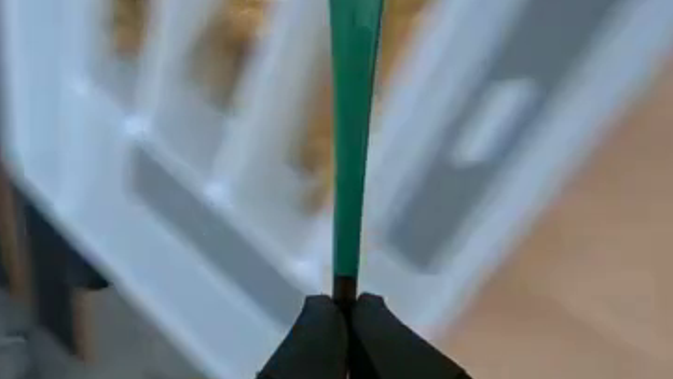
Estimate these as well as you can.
nearer of pixel (416, 43) and pixel (524, 320)	pixel (416, 43)
range pixel (297, 10) to pixel (12, 103)	23.7 cm
closer: pixel (649, 86) or pixel (12, 103)	pixel (649, 86)
pixel (310, 28) z distance from camera	26.1 cm
3D dist pixel (524, 320) to pixel (649, 86)	11.9 cm
